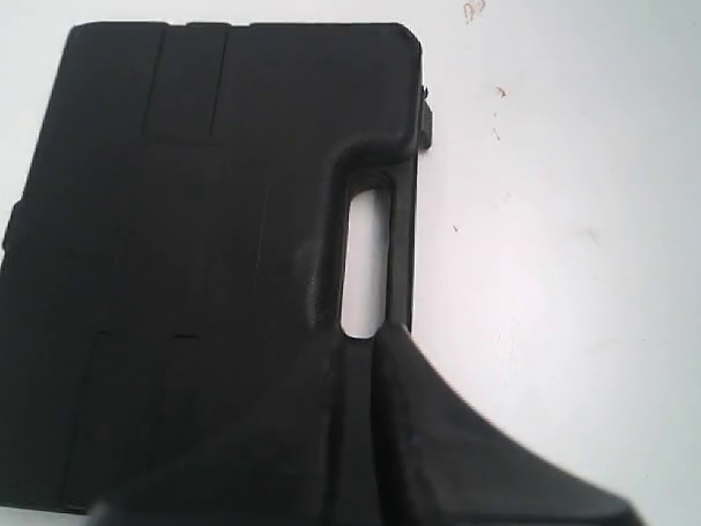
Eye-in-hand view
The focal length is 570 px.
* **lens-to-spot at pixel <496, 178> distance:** 357 millimetres.
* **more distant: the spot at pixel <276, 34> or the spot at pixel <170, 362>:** The spot at pixel <276, 34>.
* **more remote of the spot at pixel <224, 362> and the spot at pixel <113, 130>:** The spot at pixel <113, 130>.
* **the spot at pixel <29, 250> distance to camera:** 302 millimetres.
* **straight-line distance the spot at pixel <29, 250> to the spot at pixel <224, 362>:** 124 millimetres.
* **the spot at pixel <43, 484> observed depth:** 265 millimetres.
